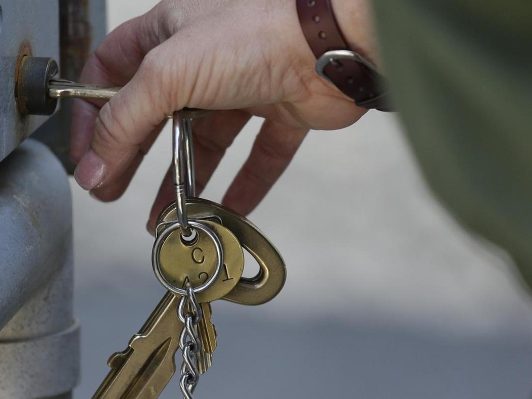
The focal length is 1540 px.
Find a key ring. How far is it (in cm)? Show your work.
Position in the image: (183, 169)
Opposite edges: (180, 111), (186, 238)
Size in pixels = √((186 - 180)² + (238 - 111)²) = 127 px
Actual size ≈ 5.4 cm
Distance from the camera = focal length × actual size / size in pixels = 1540 × 5.4 / 127 = 65.5 cm
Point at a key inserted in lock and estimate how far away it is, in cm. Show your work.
Position in the image: (51, 88)
Opposite edges: (16, 83), (208, 112)
Size in pixels = √((208 - 16)² + (112 - 83)²) = 194 px
Actual size ≈ 7.9 cm
Distance from the camera = focal length × actual size / size in pixels = 1540 × 7.9 / 194 = 62.7 cm
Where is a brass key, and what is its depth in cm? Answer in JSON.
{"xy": [151, 353], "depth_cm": 65.2}
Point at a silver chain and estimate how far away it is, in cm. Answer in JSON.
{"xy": [188, 398], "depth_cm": 62.1}
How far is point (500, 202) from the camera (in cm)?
44.0
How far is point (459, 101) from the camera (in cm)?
44.1
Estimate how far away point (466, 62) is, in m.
0.440
